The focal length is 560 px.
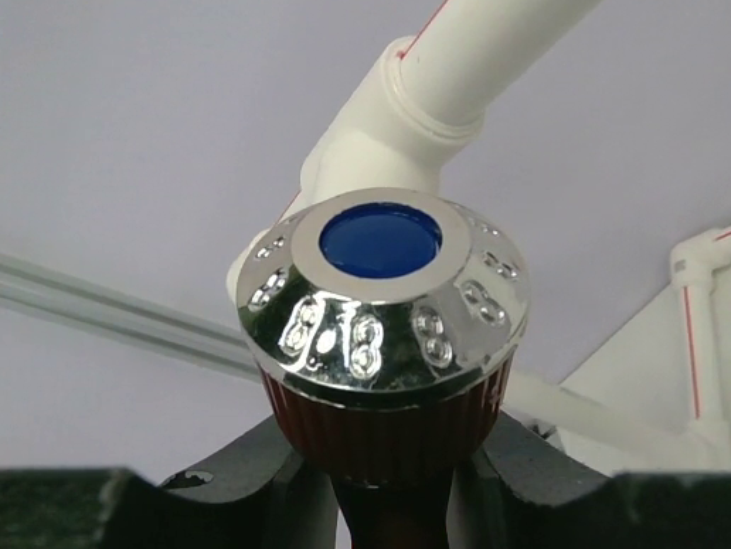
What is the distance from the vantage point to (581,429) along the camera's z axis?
1.172 feet

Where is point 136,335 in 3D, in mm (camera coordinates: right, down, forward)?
(-188, 51, 468)

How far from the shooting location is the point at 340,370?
0.07m

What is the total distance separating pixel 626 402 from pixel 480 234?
489 millimetres

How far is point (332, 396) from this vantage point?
0.07 metres

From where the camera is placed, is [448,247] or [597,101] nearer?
[448,247]

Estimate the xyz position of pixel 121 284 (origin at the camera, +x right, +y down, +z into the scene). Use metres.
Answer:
(-0.203, 0.009, 0.475)

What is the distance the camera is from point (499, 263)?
0.257 ft

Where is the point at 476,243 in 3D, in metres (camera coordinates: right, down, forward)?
(0.016, -0.004, 0.080)

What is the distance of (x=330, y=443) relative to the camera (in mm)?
76

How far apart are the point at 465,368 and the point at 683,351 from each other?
474 millimetres

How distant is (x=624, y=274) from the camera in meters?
0.53

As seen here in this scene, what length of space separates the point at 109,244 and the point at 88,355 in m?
0.09

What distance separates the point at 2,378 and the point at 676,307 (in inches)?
21.48

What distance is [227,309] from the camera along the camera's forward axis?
1.660 ft

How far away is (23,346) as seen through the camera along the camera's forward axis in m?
0.43

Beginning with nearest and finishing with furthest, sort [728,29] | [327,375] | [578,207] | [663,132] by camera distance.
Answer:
1. [327,375]
2. [728,29]
3. [663,132]
4. [578,207]

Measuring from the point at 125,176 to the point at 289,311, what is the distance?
0.39 metres

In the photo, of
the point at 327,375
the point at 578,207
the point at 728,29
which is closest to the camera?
the point at 327,375

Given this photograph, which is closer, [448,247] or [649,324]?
[448,247]

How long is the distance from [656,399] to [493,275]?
473 millimetres

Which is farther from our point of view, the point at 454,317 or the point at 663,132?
the point at 663,132

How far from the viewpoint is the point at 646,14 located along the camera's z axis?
1.238 ft
